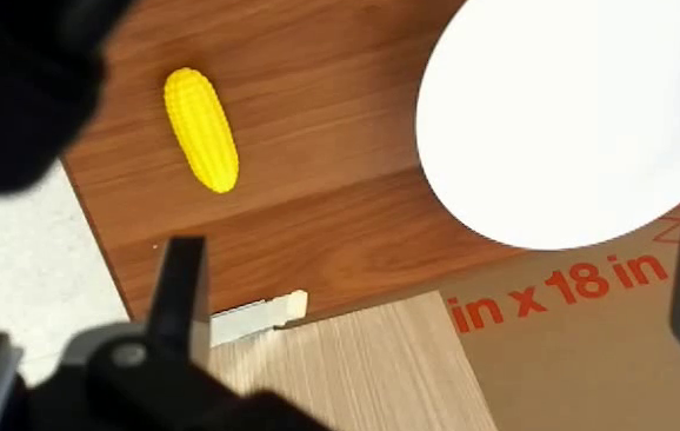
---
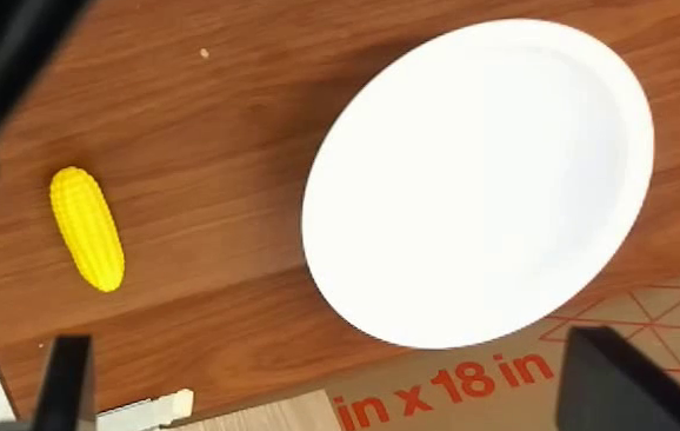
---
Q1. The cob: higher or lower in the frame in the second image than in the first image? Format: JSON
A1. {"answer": "lower"}

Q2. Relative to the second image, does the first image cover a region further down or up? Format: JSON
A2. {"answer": "down"}

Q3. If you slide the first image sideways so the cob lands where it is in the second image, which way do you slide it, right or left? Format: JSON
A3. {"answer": "left"}

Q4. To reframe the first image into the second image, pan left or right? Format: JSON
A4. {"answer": "right"}

